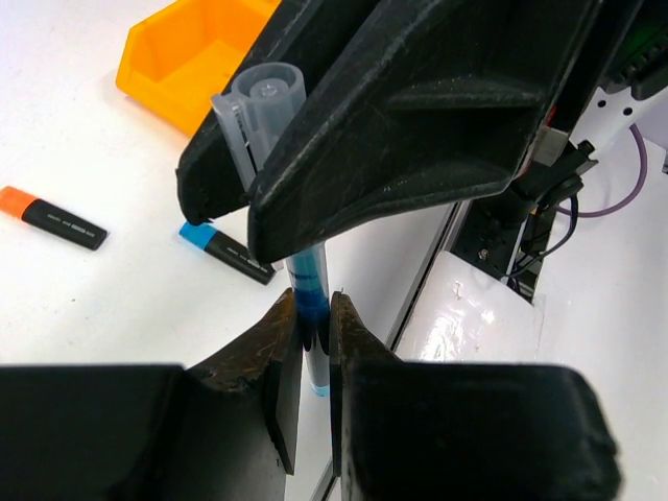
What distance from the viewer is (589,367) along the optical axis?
0.46 meters

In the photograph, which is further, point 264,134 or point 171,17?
point 171,17

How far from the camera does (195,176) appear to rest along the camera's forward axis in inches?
3.20

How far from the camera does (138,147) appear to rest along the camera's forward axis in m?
0.46

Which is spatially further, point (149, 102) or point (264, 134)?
point (149, 102)

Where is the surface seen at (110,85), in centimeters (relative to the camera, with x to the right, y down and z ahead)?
(-27.2, -20.6, 49.3)

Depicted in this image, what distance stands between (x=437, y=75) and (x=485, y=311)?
413mm

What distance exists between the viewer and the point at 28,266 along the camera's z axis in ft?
1.25

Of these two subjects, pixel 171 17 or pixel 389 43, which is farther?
pixel 171 17

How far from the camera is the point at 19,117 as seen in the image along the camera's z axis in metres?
0.45

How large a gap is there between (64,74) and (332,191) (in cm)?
55.4

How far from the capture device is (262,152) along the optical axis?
8.0cm

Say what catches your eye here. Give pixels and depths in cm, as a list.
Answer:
- blue pen (310, 280): 11.2 cm

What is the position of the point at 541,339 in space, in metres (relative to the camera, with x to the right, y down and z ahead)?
(0.237, 0.098, 0.466)

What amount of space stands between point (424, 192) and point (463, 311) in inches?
14.80

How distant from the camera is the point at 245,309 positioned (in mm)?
409

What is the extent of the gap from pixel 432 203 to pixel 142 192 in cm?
40.8

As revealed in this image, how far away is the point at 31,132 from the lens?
0.44 meters
